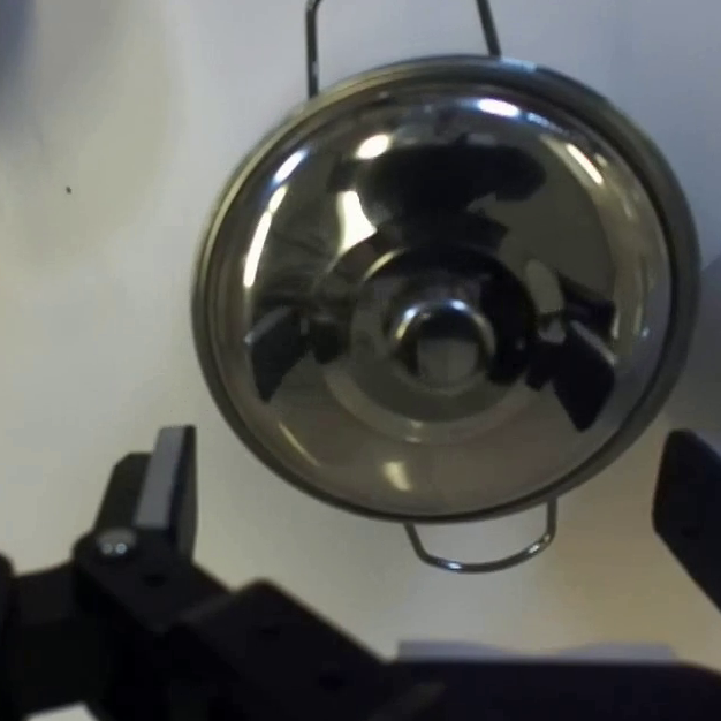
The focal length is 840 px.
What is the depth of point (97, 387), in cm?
25.7
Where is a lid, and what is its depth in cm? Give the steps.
Location: (450, 258)
Edges: (201, 251), (689, 325)
Apparent size = √((689 − 201)² + (325 − 251)²) = 494 px
Actual size ≈ 9.1 cm
Depth = focal length × actual size ÷ apparent size = 840 × 9.1 ÷ 494 = 15.5 cm
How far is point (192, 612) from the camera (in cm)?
9.7
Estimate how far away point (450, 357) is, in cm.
15.1
